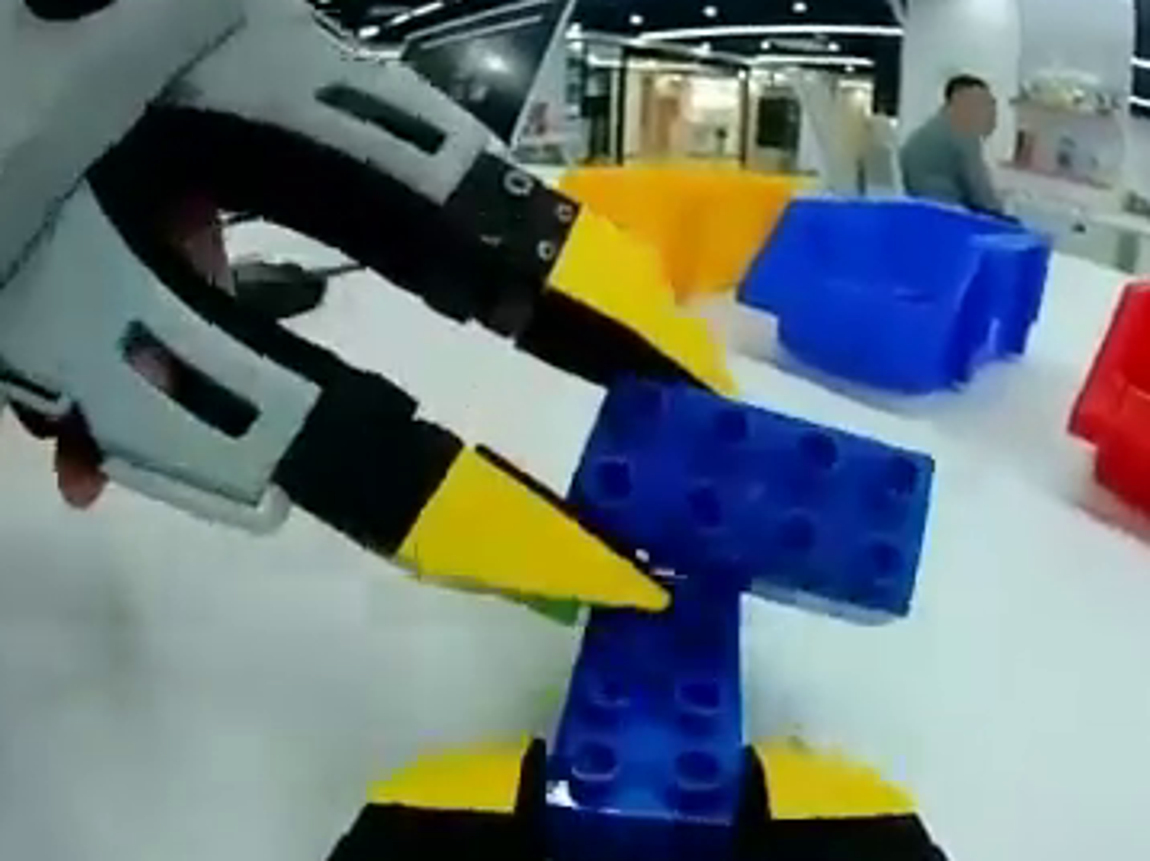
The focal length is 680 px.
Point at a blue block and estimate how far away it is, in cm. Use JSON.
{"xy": [756, 499], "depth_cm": 11.3}
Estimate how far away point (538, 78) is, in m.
0.549
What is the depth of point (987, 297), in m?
0.284
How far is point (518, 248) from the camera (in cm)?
11.3
